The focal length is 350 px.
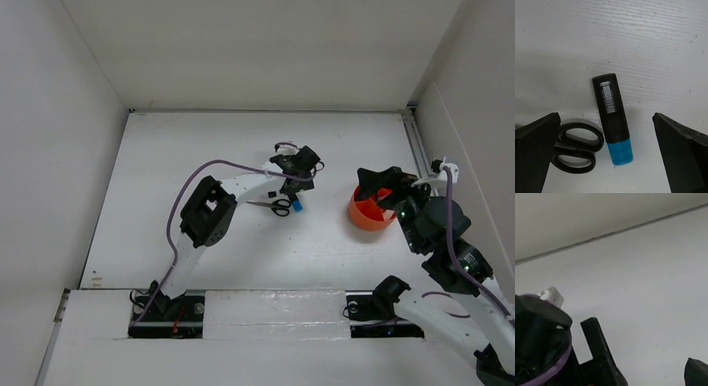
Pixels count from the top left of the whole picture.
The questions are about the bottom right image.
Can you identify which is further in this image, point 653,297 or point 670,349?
point 653,297

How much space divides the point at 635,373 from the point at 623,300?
0.152 metres

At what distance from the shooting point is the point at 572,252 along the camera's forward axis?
2.608ft

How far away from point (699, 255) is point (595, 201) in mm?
244

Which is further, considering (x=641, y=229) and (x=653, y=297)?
(x=641, y=229)

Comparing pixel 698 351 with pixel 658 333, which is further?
pixel 658 333

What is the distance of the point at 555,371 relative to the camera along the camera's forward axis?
1.107 ft

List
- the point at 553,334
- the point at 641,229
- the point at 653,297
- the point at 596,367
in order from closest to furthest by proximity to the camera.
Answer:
the point at 553,334 → the point at 596,367 → the point at 653,297 → the point at 641,229

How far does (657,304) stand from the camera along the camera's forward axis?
60.4 centimetres

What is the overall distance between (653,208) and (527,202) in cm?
26.2

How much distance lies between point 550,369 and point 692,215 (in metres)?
0.481

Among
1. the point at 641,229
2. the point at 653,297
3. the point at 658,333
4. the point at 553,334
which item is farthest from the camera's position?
the point at 641,229

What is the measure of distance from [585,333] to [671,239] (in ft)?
1.064

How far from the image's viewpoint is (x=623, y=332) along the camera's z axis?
1.959 ft

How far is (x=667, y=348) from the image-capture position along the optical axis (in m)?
0.543

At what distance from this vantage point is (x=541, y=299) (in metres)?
0.365

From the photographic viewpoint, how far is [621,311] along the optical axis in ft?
2.060

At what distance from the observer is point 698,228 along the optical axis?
677mm

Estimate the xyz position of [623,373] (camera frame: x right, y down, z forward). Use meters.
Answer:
(0.018, 0.132, 0.547)

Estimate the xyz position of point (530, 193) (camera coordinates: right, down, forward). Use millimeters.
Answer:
(-165, -194, 728)

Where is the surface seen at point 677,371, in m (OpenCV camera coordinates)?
(0.096, 0.120, 0.511)

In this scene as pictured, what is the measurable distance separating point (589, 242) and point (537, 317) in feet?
1.625

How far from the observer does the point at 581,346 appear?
61.4 cm
